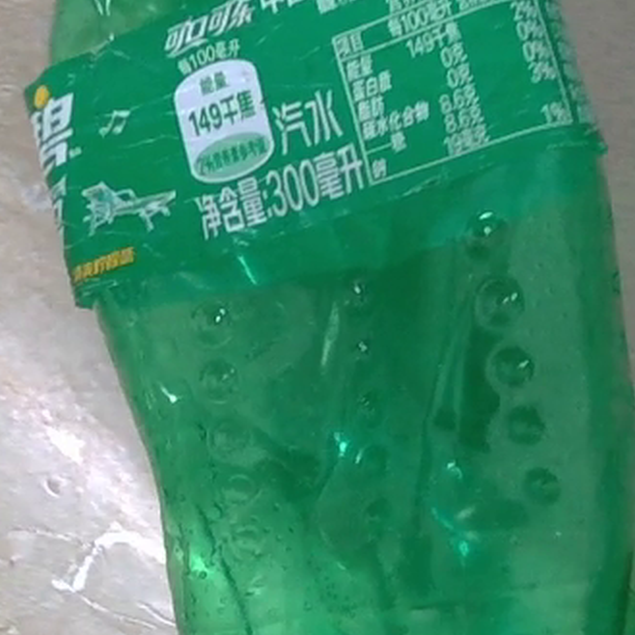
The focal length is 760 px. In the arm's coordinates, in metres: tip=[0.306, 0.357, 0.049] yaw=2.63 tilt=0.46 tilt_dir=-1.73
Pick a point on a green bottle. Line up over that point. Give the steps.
Green bottle: at (358, 386)
Where the gripper would land: (336, 495)
Offset right in the image ~ 0.008 m
Offset up in the image ~ 0.025 m
Image right, in the arm's axes = (cos(yaw), sin(yaw)) = (cos(2.63), sin(2.63)) = (-0.872, 0.490)
Image up, in the arm's axes = (-sin(yaw), cos(yaw)) = (-0.490, -0.872)
Move = offset right * image right + offset up * image up = 0.008 * (-0.872, 0.490) + 0.025 * (-0.490, -0.872) = (-0.019, -0.018) m
Target = tip + move = (0.306, 0.357) + (-0.019, -0.018) = (0.287, 0.339) m
Length of the move = sqrt((-0.019)**2 + (-0.018)**2) = 0.026 m
Lined up before the move (within 0.02 m)? 0.026 >= 0.02, so no
